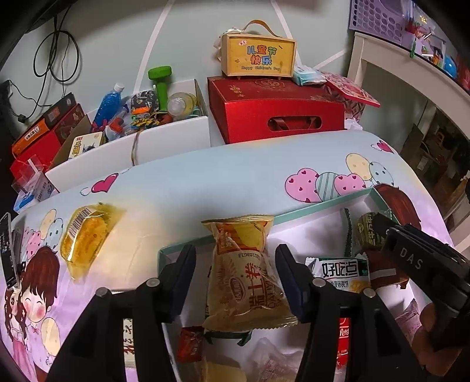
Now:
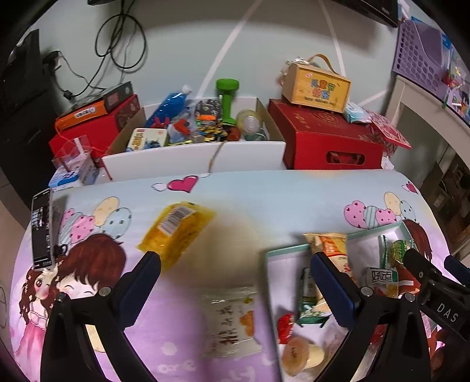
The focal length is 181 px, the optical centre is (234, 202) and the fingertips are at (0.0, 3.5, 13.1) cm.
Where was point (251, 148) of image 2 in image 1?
[172, 130]
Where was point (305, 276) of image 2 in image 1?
[209, 278]
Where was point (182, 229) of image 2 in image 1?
[86, 231]
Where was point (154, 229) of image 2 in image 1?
[65, 235]
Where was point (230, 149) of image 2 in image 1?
[149, 136]
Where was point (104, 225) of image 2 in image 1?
[46, 238]
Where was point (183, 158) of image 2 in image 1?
[108, 157]
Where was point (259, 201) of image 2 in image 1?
[174, 188]
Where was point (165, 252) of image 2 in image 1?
[72, 256]
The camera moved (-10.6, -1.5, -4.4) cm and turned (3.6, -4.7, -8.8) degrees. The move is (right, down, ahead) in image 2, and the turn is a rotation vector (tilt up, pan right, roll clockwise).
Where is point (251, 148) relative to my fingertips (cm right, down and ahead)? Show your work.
In image 1: (172, 130)
Lens distortion: too large to triangulate
Depth by eye ≈ 34.8 cm
Right of the camera ≈ 3.5 cm
Down from the camera ≈ -10.8 cm
From the fingertips = (right, down, depth) - fingertips = (3.5, -10.8, 34.8) - (0.0, 3.5, 13.1) = (3.5, -14.3, 21.7) cm
Between the fingers? no
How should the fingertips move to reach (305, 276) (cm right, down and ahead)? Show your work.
In image 1: (209, 278)
Lens distortion: too large to triangulate
Depth by eye ≈ 19.2 cm
Right of the camera ≈ 8.6 cm
Down from the camera ≈ 8.9 cm
From the fingertips = (right, down, depth) - fingertips = (8.6, 8.9, 19.2) - (0.0, 3.5, 13.1) = (8.6, 5.4, 6.1) cm
Between the fingers? no
